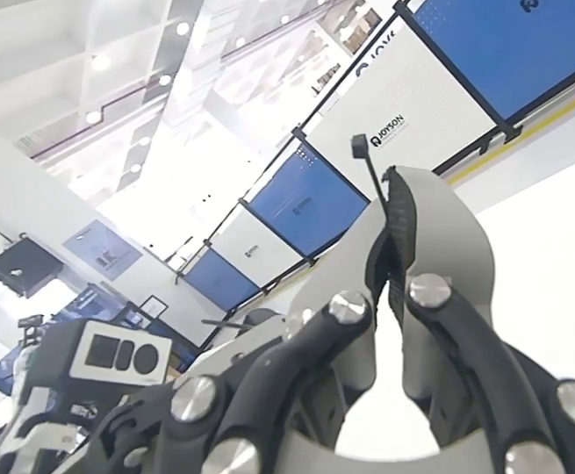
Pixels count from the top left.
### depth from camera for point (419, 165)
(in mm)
2783 millimetres

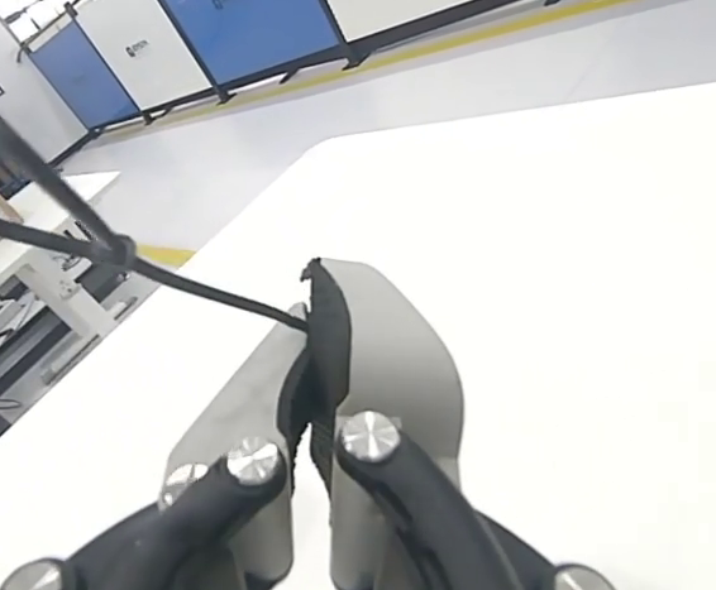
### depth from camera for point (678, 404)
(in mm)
243 millimetres

